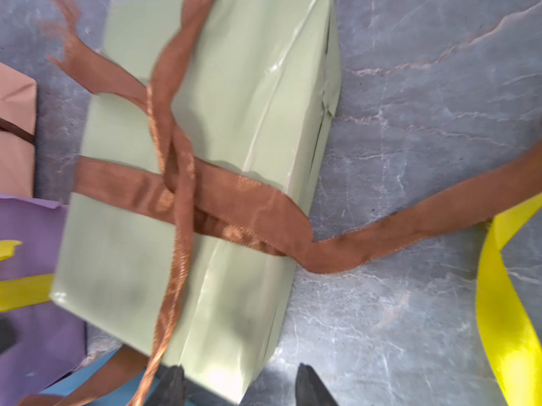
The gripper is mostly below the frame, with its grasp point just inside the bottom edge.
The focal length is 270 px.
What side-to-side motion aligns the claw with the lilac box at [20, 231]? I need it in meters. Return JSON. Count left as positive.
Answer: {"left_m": 0.155}
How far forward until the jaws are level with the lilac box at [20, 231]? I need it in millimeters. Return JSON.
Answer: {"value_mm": 105}
